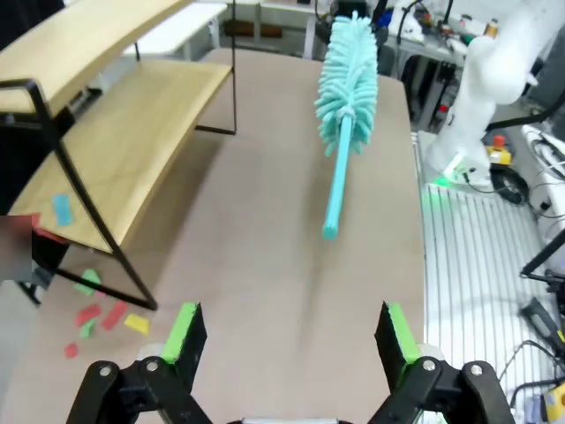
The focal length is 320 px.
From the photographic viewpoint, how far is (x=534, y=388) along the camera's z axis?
48.5 centimetres

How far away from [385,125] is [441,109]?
2071mm

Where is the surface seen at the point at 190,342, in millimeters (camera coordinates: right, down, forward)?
(-39, 50, 118)

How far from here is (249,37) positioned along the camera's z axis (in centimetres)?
296.0

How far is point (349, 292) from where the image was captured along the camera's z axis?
469 mm

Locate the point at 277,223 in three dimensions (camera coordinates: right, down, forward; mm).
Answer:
(-15, 9, 534)

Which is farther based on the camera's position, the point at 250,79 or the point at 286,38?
the point at 286,38

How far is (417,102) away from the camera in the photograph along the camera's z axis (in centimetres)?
222.2

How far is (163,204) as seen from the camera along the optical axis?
53.7cm

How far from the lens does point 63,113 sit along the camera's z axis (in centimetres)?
55.1

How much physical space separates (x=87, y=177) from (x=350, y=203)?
16.92 inches

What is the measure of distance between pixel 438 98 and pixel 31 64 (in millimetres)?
2147

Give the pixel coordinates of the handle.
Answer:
[335, 189]

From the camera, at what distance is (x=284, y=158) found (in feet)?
2.06

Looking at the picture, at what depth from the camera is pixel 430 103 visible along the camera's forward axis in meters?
1.91

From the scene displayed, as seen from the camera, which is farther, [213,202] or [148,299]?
[213,202]

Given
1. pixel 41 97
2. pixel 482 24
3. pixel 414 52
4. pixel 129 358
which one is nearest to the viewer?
pixel 41 97

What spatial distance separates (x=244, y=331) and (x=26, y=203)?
34.6 cm
